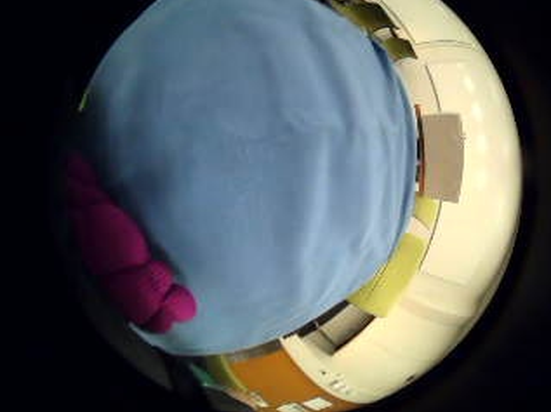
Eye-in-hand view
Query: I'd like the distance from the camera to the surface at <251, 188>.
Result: 7.1 cm
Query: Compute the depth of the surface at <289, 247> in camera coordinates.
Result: 9.3 cm
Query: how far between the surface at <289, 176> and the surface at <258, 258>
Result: 5.7 cm
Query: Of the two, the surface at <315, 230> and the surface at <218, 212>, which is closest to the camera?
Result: the surface at <218, 212>
